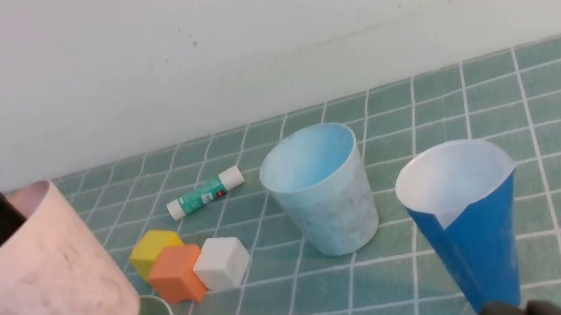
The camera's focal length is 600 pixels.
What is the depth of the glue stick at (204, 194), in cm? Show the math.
Real span ≈ 8.7 cm
Edge pixels: (170, 214), (241, 173)
Apparent span = √((241 − 170)² + (214 − 173)²) = 82 px
Distance = focal length × real span / apparent span = 600 × 8.7 / 82 = 63.7 cm
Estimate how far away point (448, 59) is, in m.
0.631
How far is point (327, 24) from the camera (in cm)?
62.2
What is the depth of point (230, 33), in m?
0.647
